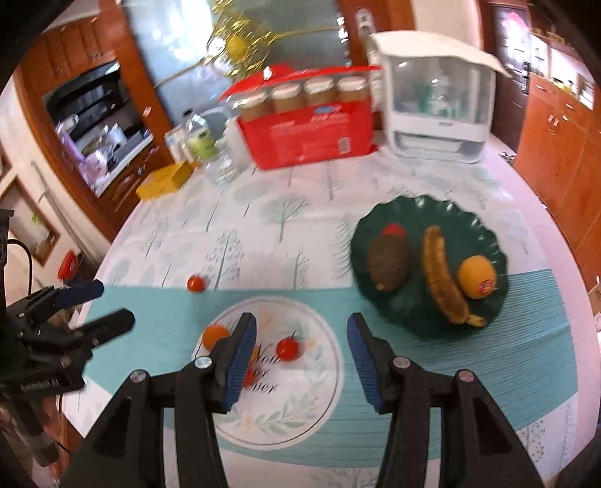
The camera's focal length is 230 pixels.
So how far away from us is the point at [242, 244] in this picture?
Around 0.391 m.
Estimate how far from the lens the point at [482, 143] is.
0.355 m, roughly.
Given the point at [237, 122] and the point at [385, 432], return the one closer to the camera.
That's the point at [385, 432].
Quick one: depth of the point at [479, 167]?
0.398 m from the camera.
does the camera sit more than 0.9 m from the point at [376, 191]
No.
How far would I have to move to get from the point at [482, 143] to the point at [376, 191] in a straight line?
The distance is about 0.316 m.
Camera distance of the point at [164, 153]?
0.659 m.
What's the straight distance from the point at [164, 153] over to the point at [385, 432]?
0.942 m
